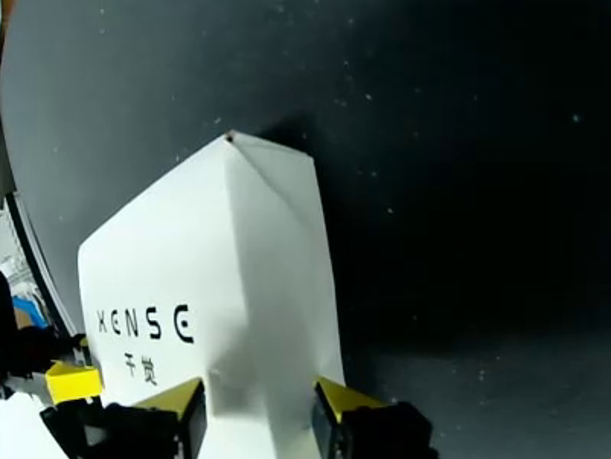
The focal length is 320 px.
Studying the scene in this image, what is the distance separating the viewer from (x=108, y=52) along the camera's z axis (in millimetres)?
170

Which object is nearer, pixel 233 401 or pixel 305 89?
pixel 233 401

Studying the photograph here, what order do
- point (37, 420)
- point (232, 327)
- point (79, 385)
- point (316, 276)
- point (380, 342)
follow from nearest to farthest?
point (232, 327) → point (316, 276) → point (380, 342) → point (79, 385) → point (37, 420)

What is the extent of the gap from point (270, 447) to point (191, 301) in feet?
0.185

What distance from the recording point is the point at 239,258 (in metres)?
0.089

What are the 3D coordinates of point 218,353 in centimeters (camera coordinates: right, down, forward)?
(-2.7, 4.0, 9.5)

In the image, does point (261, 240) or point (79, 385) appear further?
point (79, 385)

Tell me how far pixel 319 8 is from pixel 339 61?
0.92 inches

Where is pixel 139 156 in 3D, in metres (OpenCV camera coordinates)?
(-0.108, -0.051, 0.188)

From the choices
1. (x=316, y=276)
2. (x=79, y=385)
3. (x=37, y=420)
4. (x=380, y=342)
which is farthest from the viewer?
(x=37, y=420)

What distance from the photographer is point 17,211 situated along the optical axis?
0.895 metres

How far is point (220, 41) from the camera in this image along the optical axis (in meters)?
0.126

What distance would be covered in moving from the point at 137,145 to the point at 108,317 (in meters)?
0.113

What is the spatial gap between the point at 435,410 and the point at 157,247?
149mm

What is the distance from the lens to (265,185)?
10.0cm

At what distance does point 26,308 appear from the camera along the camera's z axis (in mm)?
1116

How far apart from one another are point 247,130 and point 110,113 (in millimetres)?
133

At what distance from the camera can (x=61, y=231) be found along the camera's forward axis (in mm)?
360

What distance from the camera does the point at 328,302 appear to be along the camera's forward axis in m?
0.115

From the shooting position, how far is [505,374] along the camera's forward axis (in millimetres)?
106

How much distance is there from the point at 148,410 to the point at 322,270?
75 mm

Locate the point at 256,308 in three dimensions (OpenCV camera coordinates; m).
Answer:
(-0.014, 0.023, 0.090)
